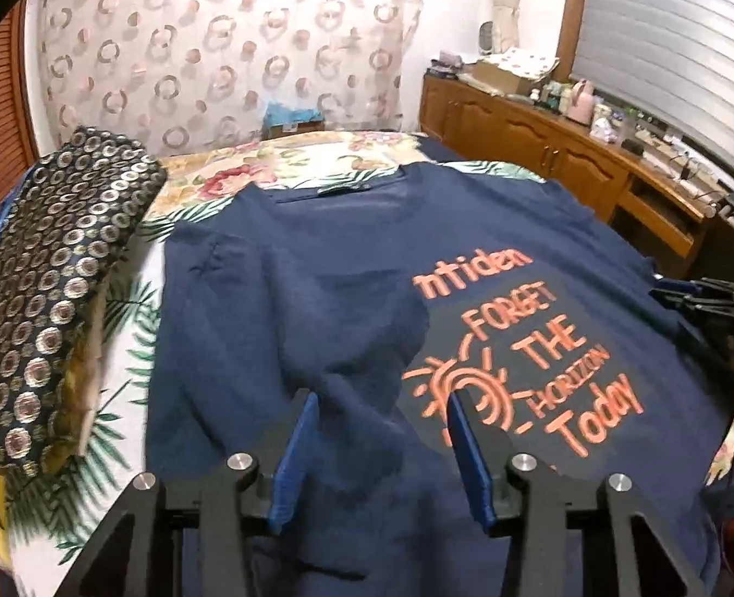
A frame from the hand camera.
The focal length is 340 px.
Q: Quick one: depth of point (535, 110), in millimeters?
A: 1286
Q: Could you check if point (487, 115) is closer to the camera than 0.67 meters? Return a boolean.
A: false
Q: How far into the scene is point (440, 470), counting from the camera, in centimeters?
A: 14.5
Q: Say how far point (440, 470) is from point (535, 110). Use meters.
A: 1.696
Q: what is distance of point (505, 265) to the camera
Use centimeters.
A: 27.1
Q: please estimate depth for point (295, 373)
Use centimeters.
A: 17.0
